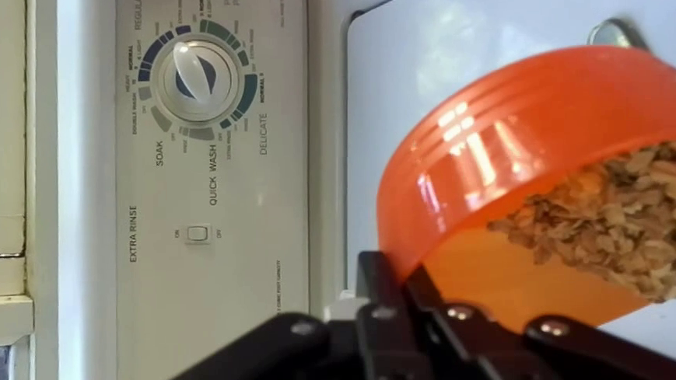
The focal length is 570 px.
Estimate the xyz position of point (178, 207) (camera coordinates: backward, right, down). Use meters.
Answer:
(-0.430, -0.123, 0.014)

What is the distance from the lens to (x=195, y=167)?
0.434 m

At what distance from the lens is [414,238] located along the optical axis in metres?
0.148

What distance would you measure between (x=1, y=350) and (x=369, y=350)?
0.624 m

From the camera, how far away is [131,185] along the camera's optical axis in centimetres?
42.8

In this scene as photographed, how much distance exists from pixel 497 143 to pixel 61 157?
16.23 inches

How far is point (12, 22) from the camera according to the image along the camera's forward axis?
2.014 ft

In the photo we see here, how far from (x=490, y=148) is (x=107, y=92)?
365mm

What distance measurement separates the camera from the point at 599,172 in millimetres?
174

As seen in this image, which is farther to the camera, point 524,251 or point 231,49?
point 231,49

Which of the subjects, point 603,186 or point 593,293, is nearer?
point 603,186

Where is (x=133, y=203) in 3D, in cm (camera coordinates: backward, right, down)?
(-42.7, -15.8, 1.0)

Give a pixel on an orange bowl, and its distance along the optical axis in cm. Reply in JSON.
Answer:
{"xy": [520, 132], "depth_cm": 13.9}

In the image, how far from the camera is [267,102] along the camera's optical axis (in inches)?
17.73

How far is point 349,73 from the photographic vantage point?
1.487 ft

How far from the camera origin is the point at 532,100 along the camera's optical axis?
144mm

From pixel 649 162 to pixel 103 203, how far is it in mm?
367

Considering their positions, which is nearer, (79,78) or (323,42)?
(79,78)
